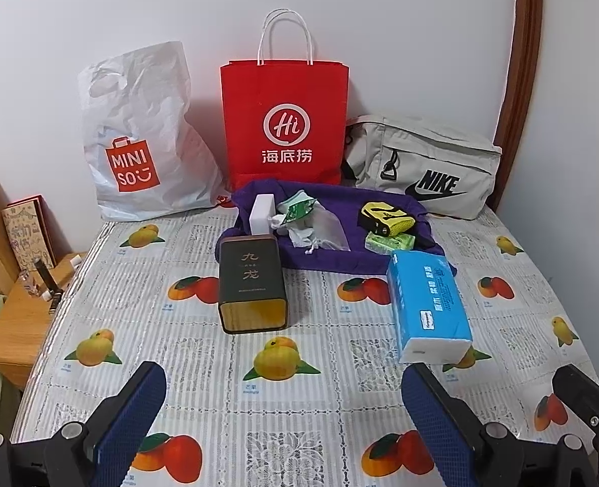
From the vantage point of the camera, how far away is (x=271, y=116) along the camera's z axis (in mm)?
538

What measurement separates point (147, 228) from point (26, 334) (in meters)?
0.437

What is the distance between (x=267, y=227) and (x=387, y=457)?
363 millimetres

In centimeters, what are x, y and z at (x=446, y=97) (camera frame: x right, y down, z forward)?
(36.9, -37.5, 65.8)

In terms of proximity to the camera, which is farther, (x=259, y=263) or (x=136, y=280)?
(x=136, y=280)

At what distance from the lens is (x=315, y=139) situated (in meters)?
0.575

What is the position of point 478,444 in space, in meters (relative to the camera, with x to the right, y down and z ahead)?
(0.049, 0.051, 0.059)

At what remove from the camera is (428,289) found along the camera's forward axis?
370 millimetres

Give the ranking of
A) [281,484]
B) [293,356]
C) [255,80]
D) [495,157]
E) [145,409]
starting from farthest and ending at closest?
[495,157], [255,80], [293,356], [281,484], [145,409]

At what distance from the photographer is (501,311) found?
1.391ft

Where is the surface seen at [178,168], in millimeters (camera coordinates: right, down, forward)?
(-204, -132, 490)

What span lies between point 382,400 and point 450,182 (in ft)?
1.534

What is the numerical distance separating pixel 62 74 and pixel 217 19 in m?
0.371

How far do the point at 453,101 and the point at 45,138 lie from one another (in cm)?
102.1

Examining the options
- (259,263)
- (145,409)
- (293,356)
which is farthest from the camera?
(259,263)

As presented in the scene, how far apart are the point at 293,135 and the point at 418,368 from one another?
53.0 cm

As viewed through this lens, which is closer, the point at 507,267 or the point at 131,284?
the point at 131,284

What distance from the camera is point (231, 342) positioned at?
14.36 inches

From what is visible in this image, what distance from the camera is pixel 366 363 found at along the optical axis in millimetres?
349

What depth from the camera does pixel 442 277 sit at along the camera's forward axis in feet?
1.284

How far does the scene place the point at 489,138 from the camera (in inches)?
28.92

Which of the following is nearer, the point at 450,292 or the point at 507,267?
the point at 450,292

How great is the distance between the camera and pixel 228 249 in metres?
0.407
